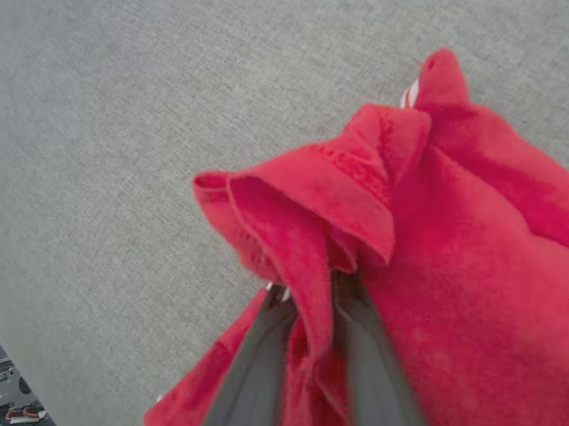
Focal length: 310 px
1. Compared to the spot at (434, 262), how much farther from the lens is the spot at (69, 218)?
66 millimeters
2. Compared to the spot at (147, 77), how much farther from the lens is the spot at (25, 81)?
30 millimeters
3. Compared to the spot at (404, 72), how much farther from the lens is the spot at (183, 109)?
27 millimeters
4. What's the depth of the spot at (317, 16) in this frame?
132 millimeters
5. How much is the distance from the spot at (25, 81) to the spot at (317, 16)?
170 millimeters
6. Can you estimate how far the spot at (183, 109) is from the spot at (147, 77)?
28 millimeters
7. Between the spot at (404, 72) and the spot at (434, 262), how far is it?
74 millimeters
